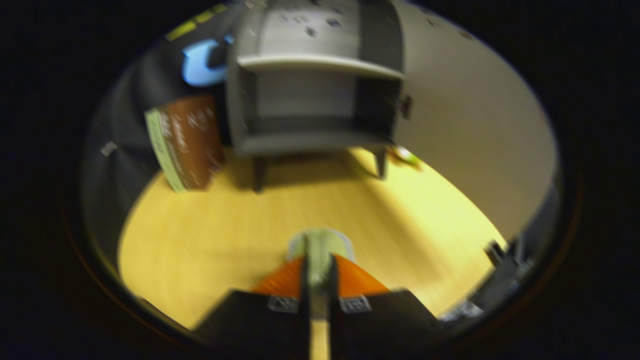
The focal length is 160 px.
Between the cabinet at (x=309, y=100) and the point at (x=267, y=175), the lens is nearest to the point at (x=267, y=175).
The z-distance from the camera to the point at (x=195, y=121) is 27.6 centimetres.
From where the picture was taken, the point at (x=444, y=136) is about 20.3 centimetres away.
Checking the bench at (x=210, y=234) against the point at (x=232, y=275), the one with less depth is the point at (x=232, y=275).
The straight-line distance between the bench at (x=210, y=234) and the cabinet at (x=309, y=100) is 55.3 centimetres.
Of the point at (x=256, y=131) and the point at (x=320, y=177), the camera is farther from the point at (x=320, y=177).
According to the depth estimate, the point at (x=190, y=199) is 31.9 centimetres from the camera.
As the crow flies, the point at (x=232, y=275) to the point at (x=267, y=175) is 30.1 centimetres.
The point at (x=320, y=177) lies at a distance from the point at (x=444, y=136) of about 31.7 centimetres.
